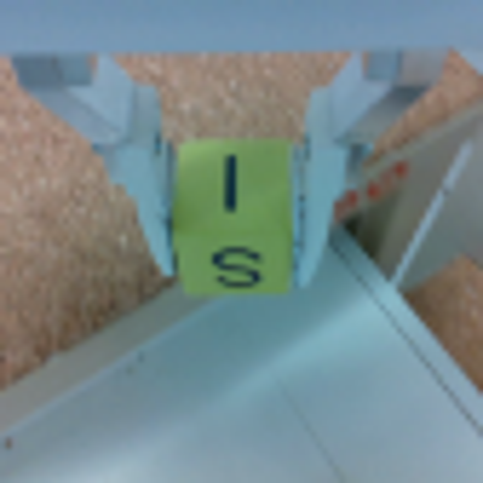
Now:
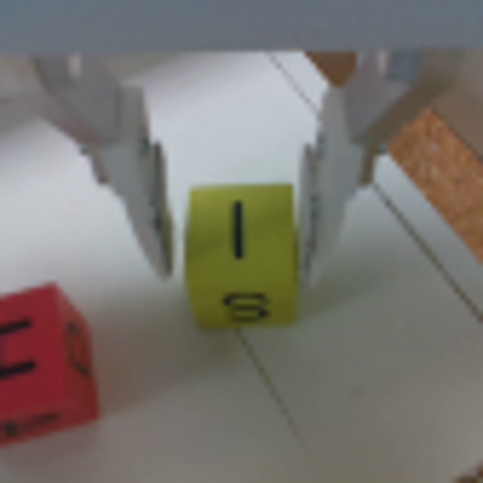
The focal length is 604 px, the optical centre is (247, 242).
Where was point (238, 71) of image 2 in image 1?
[348, 307]
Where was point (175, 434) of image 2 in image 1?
out of view
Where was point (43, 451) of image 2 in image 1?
out of view
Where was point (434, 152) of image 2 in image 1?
[476, 299]
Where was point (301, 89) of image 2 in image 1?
[398, 322]
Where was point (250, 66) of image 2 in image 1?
[356, 302]
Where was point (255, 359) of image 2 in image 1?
out of view
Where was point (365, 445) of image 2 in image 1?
out of view
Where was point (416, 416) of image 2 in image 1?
out of view
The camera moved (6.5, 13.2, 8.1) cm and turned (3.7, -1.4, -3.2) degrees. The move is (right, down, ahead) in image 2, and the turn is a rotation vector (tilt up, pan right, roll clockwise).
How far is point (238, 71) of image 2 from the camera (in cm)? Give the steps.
Match in image 1: (348, 307)
Lens distortion: small
Without the rotation = (348, 307) rotated by (-3.7, 1.4, 3.2) degrees = (359, 353)
Shift in y = 353 - 71 = 282 px
Pixels from centre = 353 - 242 = 111 px
Depth = (focal length * move down - pixels from centre * move ahead) / shift = (604 * 13.2 - 111 * 8.1) / 282 = (7972.8 - 899.1) / 282 = 7073.7 / 282 = 25.1 cm
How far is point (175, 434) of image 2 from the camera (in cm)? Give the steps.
Match in image 1: out of view, so can't triangulate
Estimated depth ~ 18.6 cm
